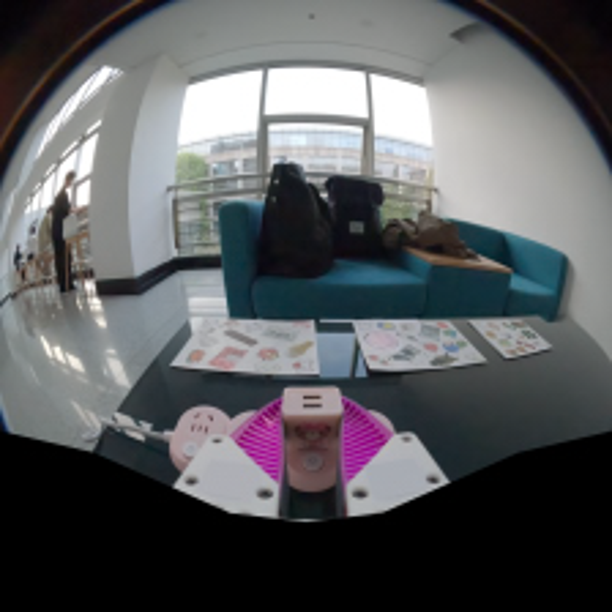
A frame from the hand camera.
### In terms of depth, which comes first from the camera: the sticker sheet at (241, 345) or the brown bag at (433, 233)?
That's the sticker sheet.

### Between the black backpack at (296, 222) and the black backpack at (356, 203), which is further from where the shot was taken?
It would be the black backpack at (356, 203).

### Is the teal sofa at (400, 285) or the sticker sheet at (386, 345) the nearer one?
The sticker sheet is the nearer one.

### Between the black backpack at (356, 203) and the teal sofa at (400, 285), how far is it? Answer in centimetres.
I get 53.3 cm.

